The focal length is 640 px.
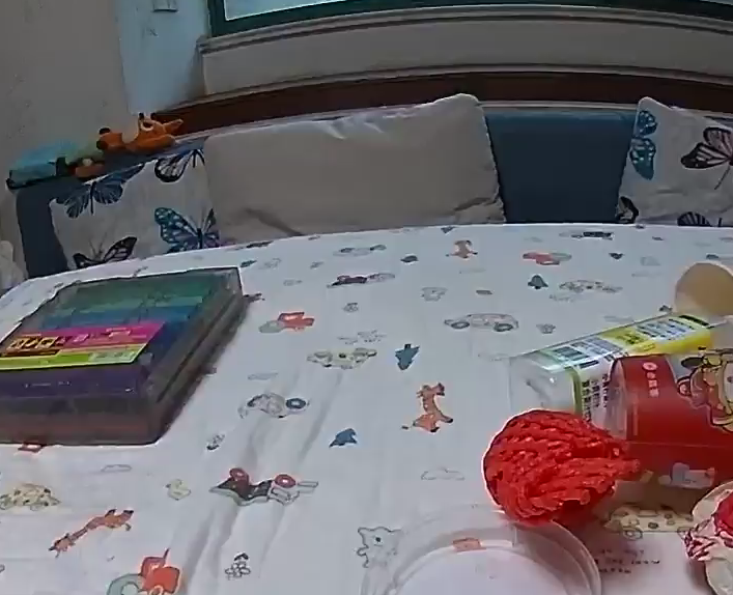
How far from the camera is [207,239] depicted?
1378 millimetres

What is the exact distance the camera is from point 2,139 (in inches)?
64.25

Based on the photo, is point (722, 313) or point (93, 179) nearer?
point (722, 313)

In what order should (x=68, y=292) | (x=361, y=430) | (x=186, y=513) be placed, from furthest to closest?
(x=68, y=292), (x=361, y=430), (x=186, y=513)

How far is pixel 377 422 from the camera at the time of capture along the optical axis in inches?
14.56

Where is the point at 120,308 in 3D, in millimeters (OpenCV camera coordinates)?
(-198, 1, 492)

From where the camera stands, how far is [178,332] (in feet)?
1.449

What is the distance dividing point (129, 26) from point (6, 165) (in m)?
0.525

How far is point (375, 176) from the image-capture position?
1.274 metres

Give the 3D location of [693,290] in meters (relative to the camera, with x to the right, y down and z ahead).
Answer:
(0.216, -0.013, 0.391)

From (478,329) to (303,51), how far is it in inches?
70.13

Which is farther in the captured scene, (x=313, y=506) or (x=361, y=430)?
(x=361, y=430)

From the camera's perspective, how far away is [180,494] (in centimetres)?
32.9

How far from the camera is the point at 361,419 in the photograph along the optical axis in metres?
0.375

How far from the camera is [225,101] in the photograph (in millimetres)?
1695

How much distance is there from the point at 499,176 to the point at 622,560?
1.195 m

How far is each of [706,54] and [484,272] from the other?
5.840 ft

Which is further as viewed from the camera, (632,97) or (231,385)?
(632,97)

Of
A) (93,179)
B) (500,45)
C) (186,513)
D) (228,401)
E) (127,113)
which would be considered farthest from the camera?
(500,45)

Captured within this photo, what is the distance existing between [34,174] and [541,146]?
1.272 meters

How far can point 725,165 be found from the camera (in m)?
1.176

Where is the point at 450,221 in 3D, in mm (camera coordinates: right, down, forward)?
(164, -156, 1278)

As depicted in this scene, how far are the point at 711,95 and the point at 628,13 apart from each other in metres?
0.512
